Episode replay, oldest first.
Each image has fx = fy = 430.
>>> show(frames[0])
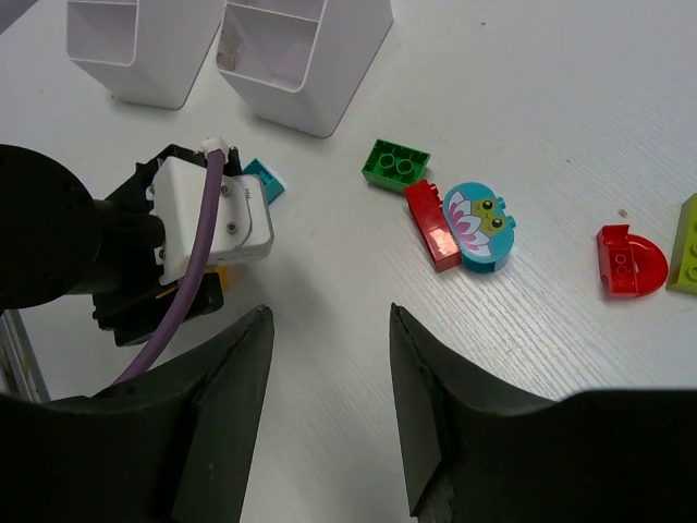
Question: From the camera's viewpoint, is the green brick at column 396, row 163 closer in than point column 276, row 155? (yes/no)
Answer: yes

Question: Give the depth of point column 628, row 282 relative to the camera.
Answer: 276mm

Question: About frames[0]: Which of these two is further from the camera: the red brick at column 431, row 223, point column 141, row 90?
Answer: point column 141, row 90

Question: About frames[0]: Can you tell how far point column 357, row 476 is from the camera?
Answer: 307mm

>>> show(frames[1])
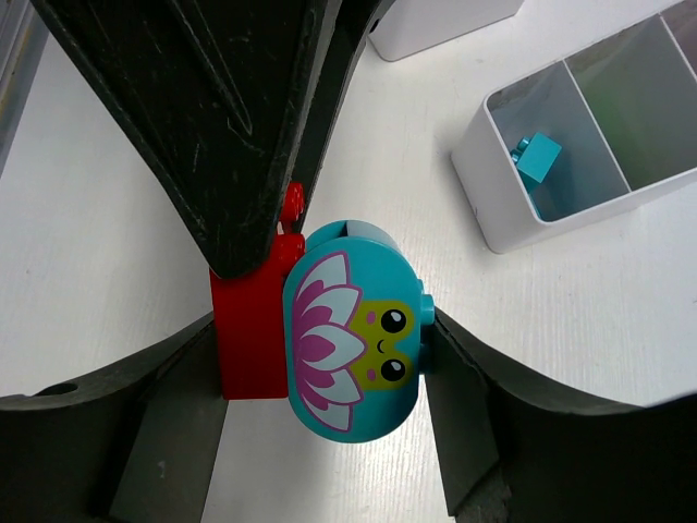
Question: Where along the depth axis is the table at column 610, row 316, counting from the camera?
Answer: 319mm

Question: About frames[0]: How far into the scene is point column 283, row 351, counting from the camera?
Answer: 349mm

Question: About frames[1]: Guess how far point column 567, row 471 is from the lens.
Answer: 56mm

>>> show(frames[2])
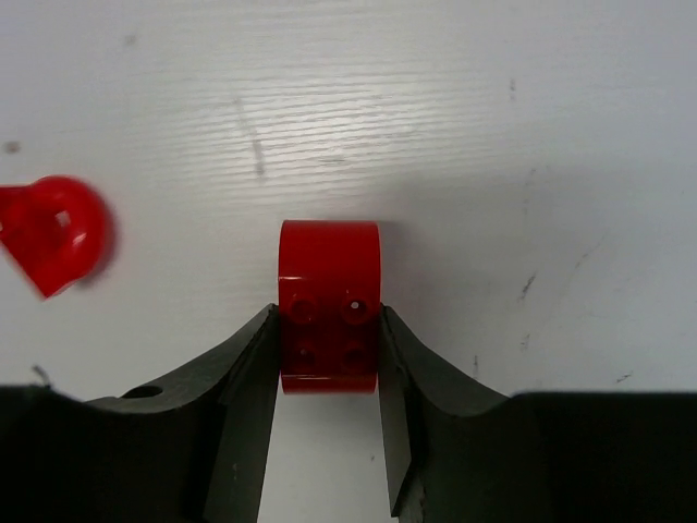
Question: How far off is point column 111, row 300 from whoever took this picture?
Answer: 198mm

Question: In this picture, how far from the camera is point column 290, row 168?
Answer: 179mm

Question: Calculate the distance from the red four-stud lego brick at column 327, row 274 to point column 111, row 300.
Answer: 125mm

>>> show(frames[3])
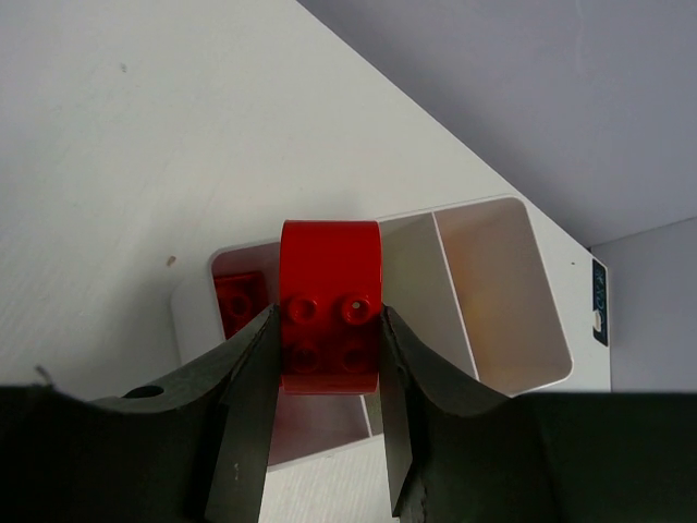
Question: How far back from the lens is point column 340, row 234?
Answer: 137mm

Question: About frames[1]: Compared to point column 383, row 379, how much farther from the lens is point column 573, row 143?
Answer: 146mm

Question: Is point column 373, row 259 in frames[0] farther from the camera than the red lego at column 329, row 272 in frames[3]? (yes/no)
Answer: yes

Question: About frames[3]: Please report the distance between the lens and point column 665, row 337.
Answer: 474mm

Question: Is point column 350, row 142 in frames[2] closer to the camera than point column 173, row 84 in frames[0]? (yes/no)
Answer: yes

